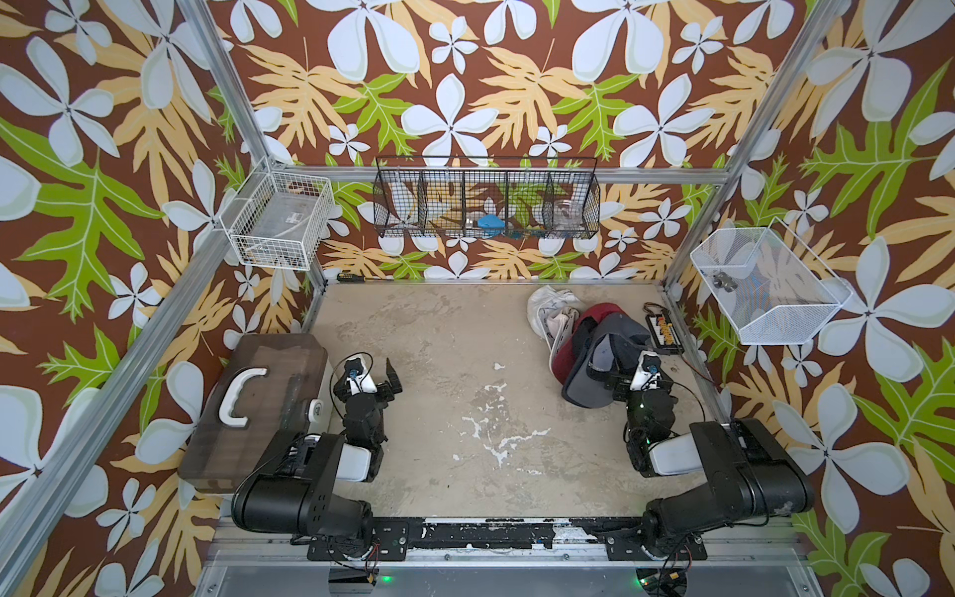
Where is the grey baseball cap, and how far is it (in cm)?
(610, 347), 99.0 cm
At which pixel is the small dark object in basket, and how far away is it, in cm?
(720, 279), 86.6 cm
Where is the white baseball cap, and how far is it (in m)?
(552, 313), 1.034 m
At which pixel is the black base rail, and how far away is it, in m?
(622, 539), 0.755 m
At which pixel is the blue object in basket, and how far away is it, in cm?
(492, 221), 97.8 cm
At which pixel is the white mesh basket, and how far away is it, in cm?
(772, 290), 82.9 cm
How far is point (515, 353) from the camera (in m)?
1.055
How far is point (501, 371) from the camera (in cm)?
101.7
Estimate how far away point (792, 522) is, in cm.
78.2
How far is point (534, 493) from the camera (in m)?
0.818
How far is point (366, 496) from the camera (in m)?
0.821
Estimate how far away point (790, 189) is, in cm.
78.6
